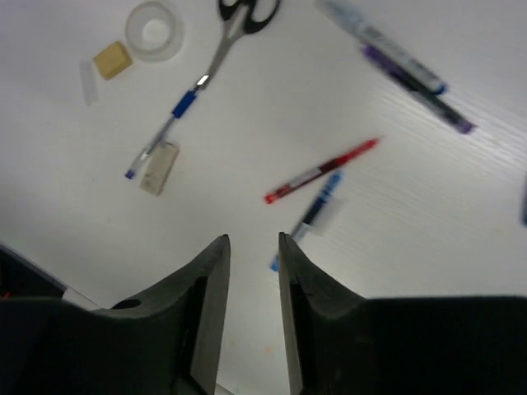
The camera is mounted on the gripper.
### Can the hand, opened 80 millimetres, get around the yellowish block near [111, 60]? True or false?
true

### Estimate the physical length of the white eraser block near [158, 167] from the picture. Use a full sentence.
Physically, the white eraser block near [158, 167] is about 58 millimetres in length.

### What distance separates the yellowish block near [111, 60] from the red pen near [321, 172]? Use a full sentence.
The distance from the yellowish block near [111, 60] to the red pen near [321, 172] is 234 millimetres.

